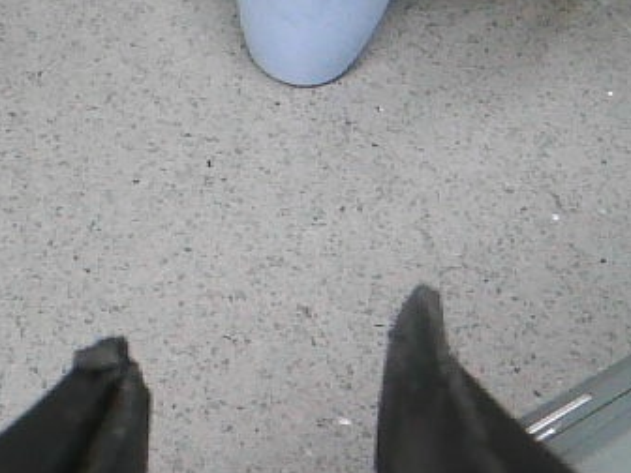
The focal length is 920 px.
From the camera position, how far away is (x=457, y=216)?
409 millimetres

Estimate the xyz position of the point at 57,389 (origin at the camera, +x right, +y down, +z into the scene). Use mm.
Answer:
(-28, 17, 101)

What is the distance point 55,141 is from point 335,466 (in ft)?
0.602

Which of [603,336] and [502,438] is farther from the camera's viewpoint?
[603,336]

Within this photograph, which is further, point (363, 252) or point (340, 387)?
point (363, 252)

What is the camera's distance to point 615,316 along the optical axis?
1.295 ft

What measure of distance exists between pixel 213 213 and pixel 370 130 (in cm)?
8.7

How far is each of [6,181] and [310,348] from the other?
0.147 m

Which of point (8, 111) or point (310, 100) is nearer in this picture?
point (8, 111)

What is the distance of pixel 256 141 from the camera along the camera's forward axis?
1.360 feet

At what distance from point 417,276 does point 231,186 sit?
8.9cm

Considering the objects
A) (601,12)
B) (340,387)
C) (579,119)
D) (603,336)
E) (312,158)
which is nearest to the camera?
(340,387)

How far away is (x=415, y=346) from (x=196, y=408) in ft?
0.800

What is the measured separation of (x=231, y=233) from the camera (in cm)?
38.9

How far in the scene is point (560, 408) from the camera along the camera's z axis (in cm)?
38.7

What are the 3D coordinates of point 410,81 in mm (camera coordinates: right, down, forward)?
(46, -75, 445)

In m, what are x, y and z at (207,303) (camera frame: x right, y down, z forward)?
(-0.044, 0.027, 0.372)

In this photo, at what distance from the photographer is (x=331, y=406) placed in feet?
1.174

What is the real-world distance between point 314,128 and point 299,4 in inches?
2.68

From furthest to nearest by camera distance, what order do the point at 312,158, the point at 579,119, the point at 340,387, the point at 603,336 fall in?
the point at 579,119 → the point at 312,158 → the point at 603,336 → the point at 340,387

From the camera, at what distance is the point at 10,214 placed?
0.379 m

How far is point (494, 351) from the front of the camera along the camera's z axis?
0.379 meters

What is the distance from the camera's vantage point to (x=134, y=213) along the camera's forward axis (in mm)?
388
